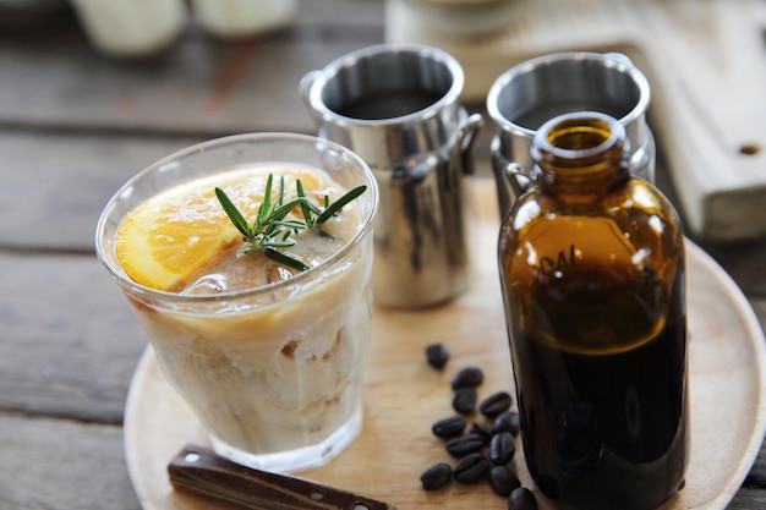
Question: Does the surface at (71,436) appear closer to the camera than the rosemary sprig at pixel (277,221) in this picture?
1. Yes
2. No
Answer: 2

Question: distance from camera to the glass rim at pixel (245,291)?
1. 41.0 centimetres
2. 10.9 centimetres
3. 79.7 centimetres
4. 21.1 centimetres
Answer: 1

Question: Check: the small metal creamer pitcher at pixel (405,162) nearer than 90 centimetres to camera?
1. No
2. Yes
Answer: 2

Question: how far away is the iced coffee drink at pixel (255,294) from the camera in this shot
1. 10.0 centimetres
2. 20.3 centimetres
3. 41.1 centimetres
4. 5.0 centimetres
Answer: 3

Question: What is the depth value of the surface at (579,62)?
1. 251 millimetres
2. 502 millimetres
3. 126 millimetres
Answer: 2

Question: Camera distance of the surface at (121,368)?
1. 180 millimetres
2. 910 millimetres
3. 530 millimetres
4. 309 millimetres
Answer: 3

